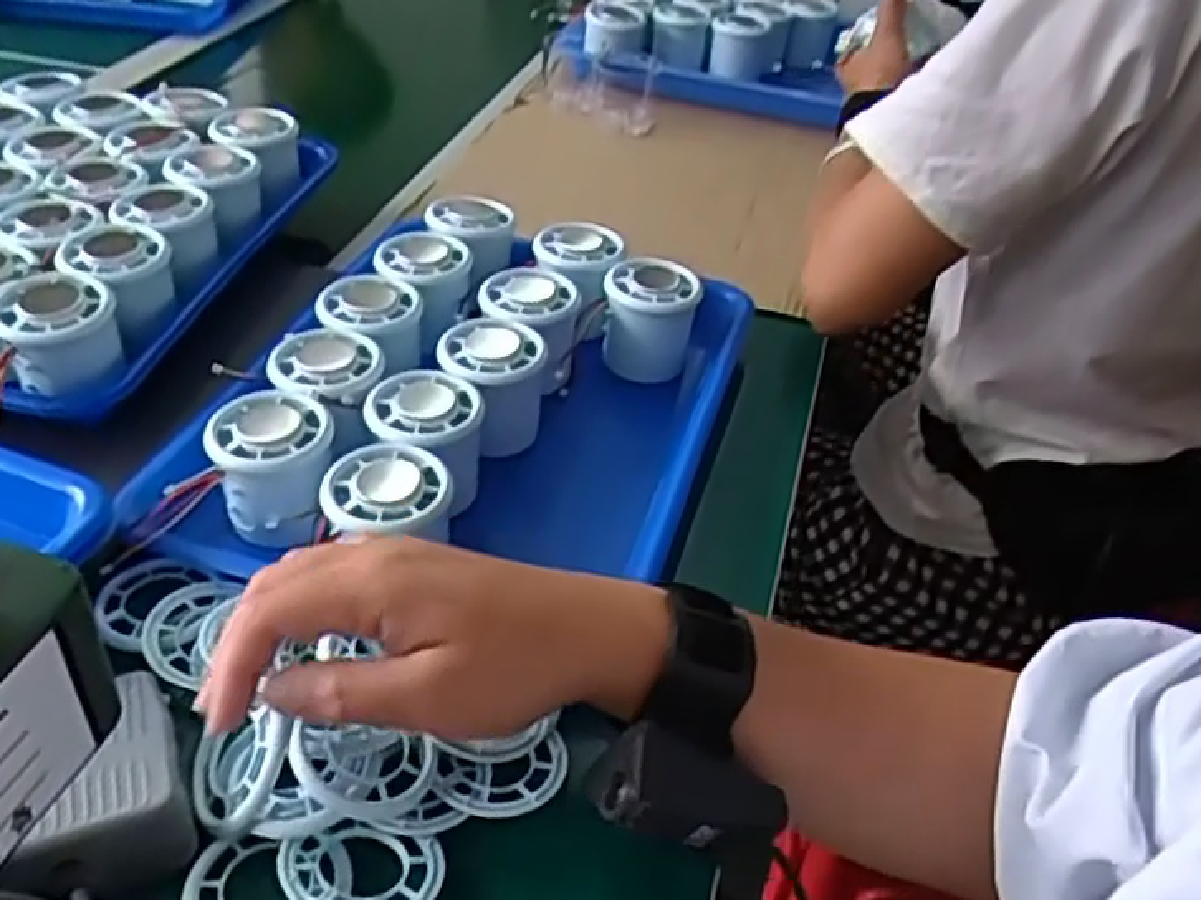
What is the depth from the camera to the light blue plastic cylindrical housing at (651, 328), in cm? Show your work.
Edge pixels: (651, 257), (651, 384)
Physical size across the view ≈ 7.3 cm
Apparent size = 384 - 257 = 127 px
Focal length ≈ 1040 px
Depth = focal length · physical size / apparent size = 1040 · 7.3 / 127 = 59.8 cm
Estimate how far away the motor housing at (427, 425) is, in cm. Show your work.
Edge pixels: (372, 389), (475, 498)
Physical size across the view ≈ 7.3 cm
Apparent size = √((475 - 372)² + (498 - 389)²) = 150 px
Depth = focal length · physical size / apparent size = 1040 · 7.3 / 150 = 50.6 cm
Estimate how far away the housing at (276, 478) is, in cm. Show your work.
Edge pixels: (270, 389), (270, 548)
Physical size across the view ≈ 7.4 cm
Apparent size = 548 - 389 = 159 px
Depth = focal length · physical size / apparent size = 1040 · 7.4 / 159 = 48.4 cm
